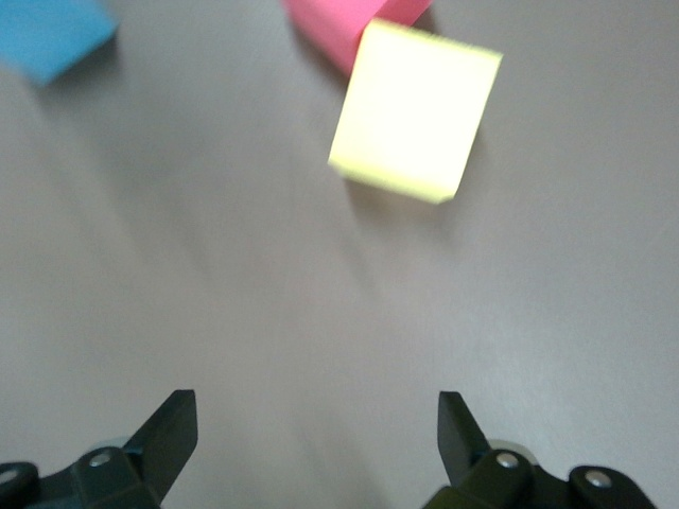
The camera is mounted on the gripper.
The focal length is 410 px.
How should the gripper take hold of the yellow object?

Squeeze gently on opposite sides

Find the depth of the point at <158, 422>. Roughly is fine. Write numbers in words.

twelve centimetres

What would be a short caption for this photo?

Gripper above three colourful blocks

Where along the depth axis is the yellow block at <416, 111>, counting from the camera? Roughly is fine. Write numbers in words.

eighteen centimetres

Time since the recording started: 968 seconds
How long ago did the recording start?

The recording started 968 seconds ago.

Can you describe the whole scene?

Three blocks, one blue, one pink and one yellow, sit on a plain grey surface near the top of the view. The yellow one overlaps the pink one, and the blue one is off in the top left corner. Two black gripper fingers reach in from the bottom.

